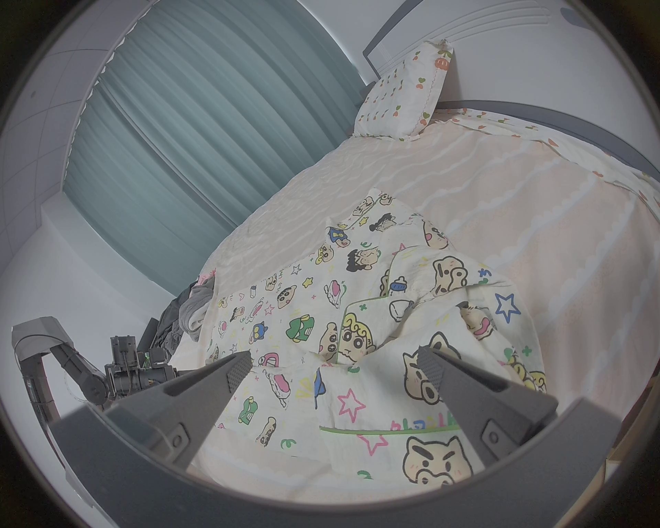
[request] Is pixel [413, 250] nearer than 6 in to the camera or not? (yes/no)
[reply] no
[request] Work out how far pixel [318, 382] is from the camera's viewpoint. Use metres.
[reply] Around 0.143 m.
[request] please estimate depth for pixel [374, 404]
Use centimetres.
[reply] About 10.9 cm from the camera.
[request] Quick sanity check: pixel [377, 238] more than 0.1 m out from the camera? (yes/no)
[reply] yes
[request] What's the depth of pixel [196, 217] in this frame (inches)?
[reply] The depth is 57.7 in.
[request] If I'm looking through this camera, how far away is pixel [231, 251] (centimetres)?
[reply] Looks like 93.2 cm.
